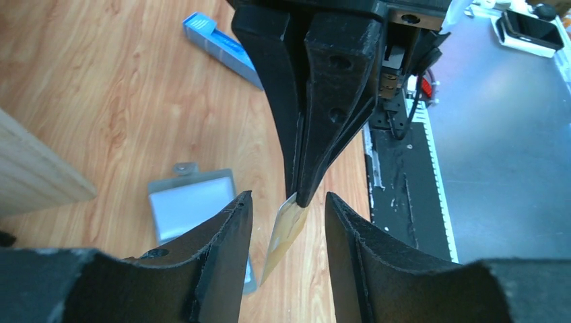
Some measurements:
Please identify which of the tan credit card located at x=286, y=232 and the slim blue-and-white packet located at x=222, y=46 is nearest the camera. Pretty sure it's the tan credit card.
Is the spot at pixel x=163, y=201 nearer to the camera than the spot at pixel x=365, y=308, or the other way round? The spot at pixel x=365, y=308, by the look of it.
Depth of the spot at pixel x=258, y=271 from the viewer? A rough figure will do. Close to 0.36 m.
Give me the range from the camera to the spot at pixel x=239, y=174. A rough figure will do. 0.41 m, roughly.
